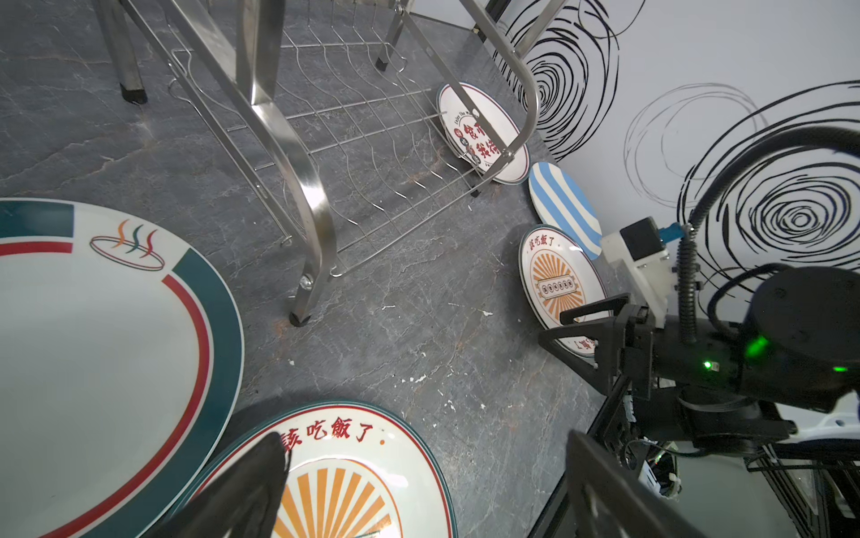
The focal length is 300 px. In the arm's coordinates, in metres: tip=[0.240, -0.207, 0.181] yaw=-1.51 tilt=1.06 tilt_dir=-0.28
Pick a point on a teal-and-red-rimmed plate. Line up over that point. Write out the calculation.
Teal-and-red-rimmed plate: pixel (123, 346)
Going straight down, the gripper lands at: (308, 448)
Offset right in the picture ≈ -0.122 m
Offset up in the picture ≈ 0.055 m
Picture right, in the arm's axes = (cos(yaw), sin(yaw)) = (cos(-1.51), sin(-1.51)) = (0.061, -0.998)
Picture up, in the arm's axes = (-sin(yaw), cos(yaw)) = (0.998, 0.061)
Move = offset right × picture right + offset up × picture up = -0.122 × (0.061, -0.998) + 0.055 × (0.998, 0.061) = (0.047, 0.125) m
New position = tip + move = (0.240, -0.207) + (0.047, 0.125) = (0.287, -0.082) m
Length of the move = √(0.047² + 0.125²) = 0.134 m
Lined up already (within 0.02 m)? 0.134 ≥ 0.02, so no
